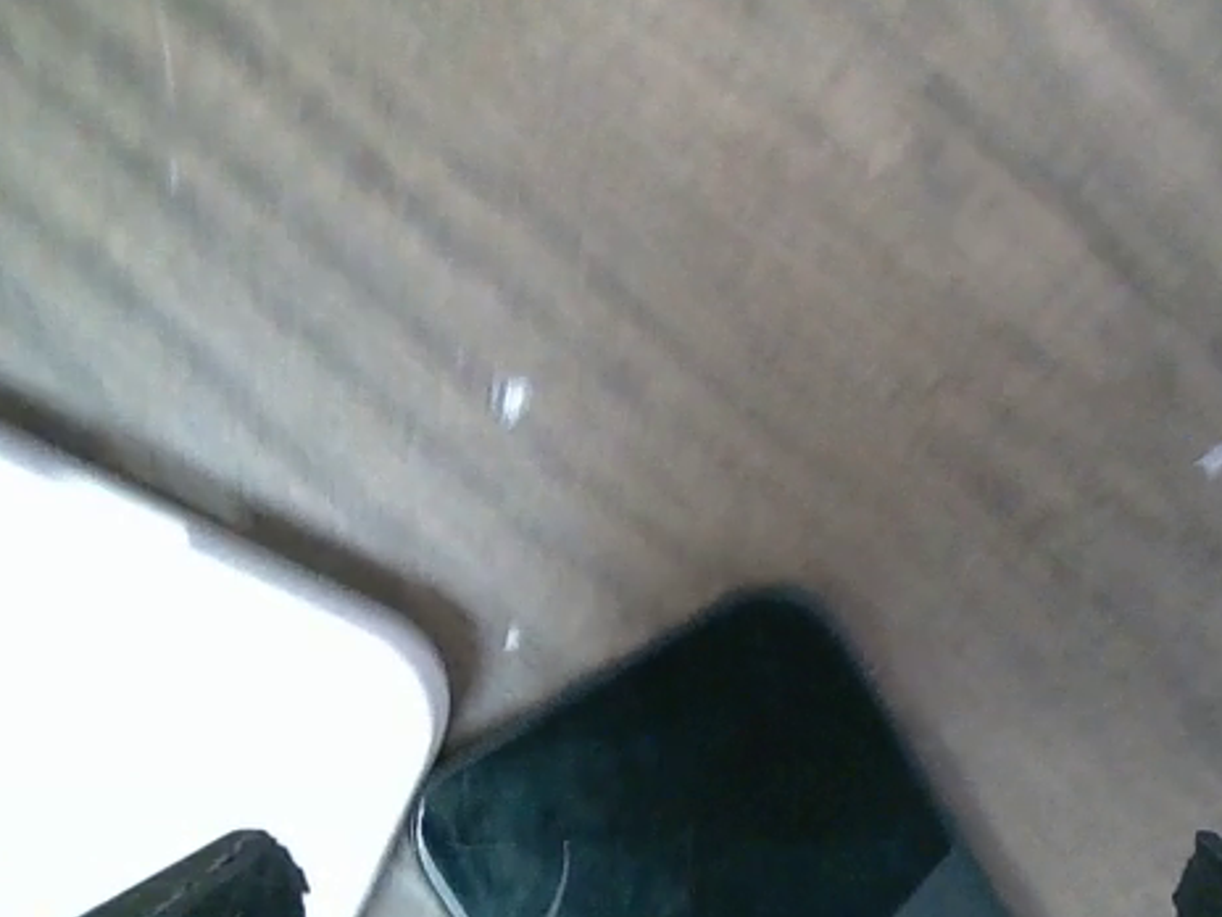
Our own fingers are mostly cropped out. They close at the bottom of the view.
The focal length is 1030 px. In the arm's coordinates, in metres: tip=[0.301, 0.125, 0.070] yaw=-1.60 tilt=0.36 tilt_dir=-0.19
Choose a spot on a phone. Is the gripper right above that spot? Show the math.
Phone: pixel (709, 881)
Where the gripper would land: (719, 732)
Offset right in the picture ≈ -0.001 m
Offset up in the picture ≈ -0.022 m
Picture right, in the arm's axes = (cos(yaw), sin(yaw)) = (cos(-1.60), sin(-1.60)) = (-0.029, -1.000)
Picture up, in the arm's axes = (-sin(yaw), cos(yaw)) = (1.000, -0.029)
Move = offset right * picture right + offset up * picture up = -0.001 * (-0.029, -1.000) + (-0.022) * (1.000, -0.029) = (-0.022, 0.002) m
Target = tip + move = (0.301, 0.125) + (-0.022, 0.002) = (0.279, 0.127) m
Distance to move = sqrt((-0.022)^2 + 0.002^2) = 0.022 m
Lined up (within 0.02 m)? 0.022 >= 0.02, so no
